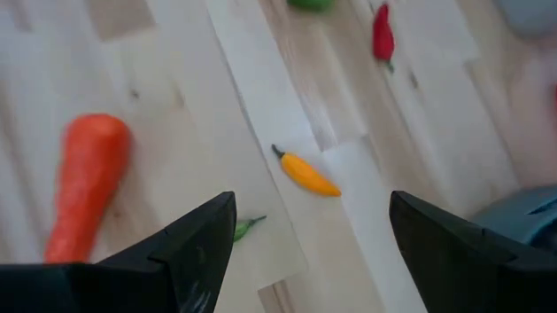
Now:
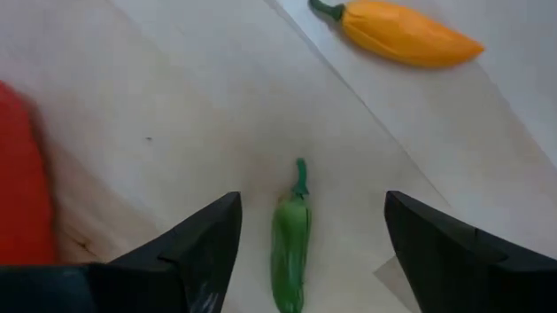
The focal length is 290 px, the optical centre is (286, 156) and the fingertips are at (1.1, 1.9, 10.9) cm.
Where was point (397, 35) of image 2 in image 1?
[300, 173]
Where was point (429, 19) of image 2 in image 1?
[316, 172]
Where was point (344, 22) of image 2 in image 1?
[282, 160]
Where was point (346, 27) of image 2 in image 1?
[282, 162]
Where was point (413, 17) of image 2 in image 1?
[308, 168]
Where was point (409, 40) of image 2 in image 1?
[305, 177]
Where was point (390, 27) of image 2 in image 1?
[299, 169]
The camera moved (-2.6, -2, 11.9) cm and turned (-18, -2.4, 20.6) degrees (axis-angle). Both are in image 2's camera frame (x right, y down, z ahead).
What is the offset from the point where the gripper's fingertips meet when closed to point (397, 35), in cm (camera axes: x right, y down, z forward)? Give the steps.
Same point in image 1: (300, 173)
Lens distortion: small
Without the rotation = (300, 173) rotated by (18, 2.4, -20.6) degrees = (301, 74)
Disparity in x = 301 - 397 = -96 px
Pixels from centre = 301 - 286 = 15 px
Depth = (focal length * move right - pixels from centre * move ahead) / disparity = (290 * (-2.6) - 15 * 11.9) / (-96) = (-754 - 178.5) / (-96) = -932.5 / (-96) = 9.7 cm
Right of the camera = (x - centre x) * depth / focal length = (397 - 286) * 9.7 / 290 = 3.7 cm
Down from the camera = (y - centre y) * depth / focal length = (35 - 156) * 9.7 / 290 = -4.0 cm
From the fingertips = (right, down, depth) - fingertips = (3.7, -4.0, 9.7) - (1.1, 1.9, 10.9) = (2.6, -5.9, -1.2) cm
If I closed now, would that point be between the fingertips? no
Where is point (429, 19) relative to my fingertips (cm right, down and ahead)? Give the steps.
Same point in image 1: (316, 172)
Lens distortion: small
Without the rotation = (316, 172) rotated by (18, 2.4, -20.6) degrees = (317, 66)
Disparity in x = 317 - 429 = -112 px
Pixels from centre = 317 - 286 = 31 px
Depth = (focal length * move right - pixels from centre * move ahead) / disparity = (290 * (-2.6) - 31 * 11.9) / (-112) = (-754 - 368.9) / (-112) = -1122.9 / (-112) = 10.0 cm
Right of the camera = (x - centre x) * depth / focal length = (429 - 286) * 10.0 / 290 = 4.9 cm
Down from the camera = (y - centre y) * depth / focal length = (19 - 156) * 10.0 / 290 = -4.7 cm
From the fingertips = (right, down, depth) - fingertips = (4.9, -4.7, 10.0) - (1.1, 1.9, 10.9) = (3.8, -6.6, -0.9) cm
If I closed now, would that point be between the fingertips? no
